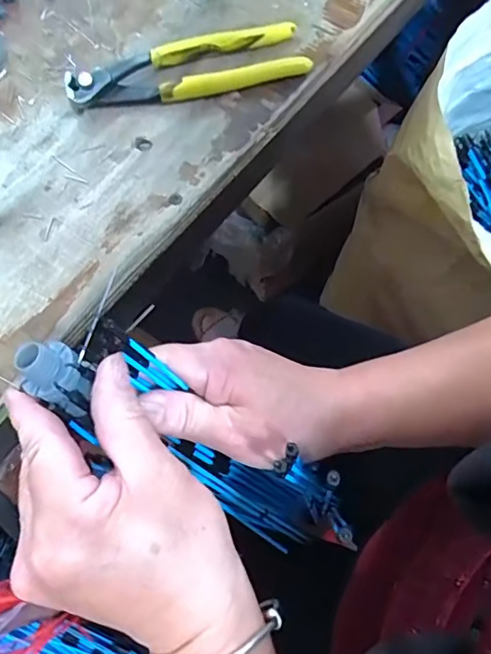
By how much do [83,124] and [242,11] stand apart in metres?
0.153

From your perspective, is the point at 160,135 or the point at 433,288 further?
the point at 433,288

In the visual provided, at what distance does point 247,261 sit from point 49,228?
0.723m

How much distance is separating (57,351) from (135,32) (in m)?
0.294

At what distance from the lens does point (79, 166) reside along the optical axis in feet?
1.130

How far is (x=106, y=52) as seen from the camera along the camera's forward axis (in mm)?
386

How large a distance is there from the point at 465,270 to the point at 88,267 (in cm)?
39.9

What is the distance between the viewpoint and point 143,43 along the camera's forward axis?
0.386 metres

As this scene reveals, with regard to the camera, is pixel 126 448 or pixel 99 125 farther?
pixel 99 125

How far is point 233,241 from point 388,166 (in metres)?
0.502

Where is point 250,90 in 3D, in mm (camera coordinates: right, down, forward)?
(4, -164, 360)

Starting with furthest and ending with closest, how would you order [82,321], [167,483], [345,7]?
1. [345,7]
2. [82,321]
3. [167,483]

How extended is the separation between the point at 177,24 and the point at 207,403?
308mm

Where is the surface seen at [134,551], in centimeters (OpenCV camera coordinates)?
(-3.8, 7.6, 17.8)

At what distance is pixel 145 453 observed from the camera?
0.654 ft

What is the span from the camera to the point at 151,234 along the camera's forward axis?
1.049ft

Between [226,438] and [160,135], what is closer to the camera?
[226,438]

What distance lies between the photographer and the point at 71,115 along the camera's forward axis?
361mm

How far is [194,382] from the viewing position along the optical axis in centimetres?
24.6

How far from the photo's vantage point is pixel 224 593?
0.192 m

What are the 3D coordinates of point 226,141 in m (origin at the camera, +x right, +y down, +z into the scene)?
(-0.012, -0.123, 0.345)

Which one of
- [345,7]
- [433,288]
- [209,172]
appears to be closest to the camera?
[209,172]

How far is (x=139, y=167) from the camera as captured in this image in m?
0.342
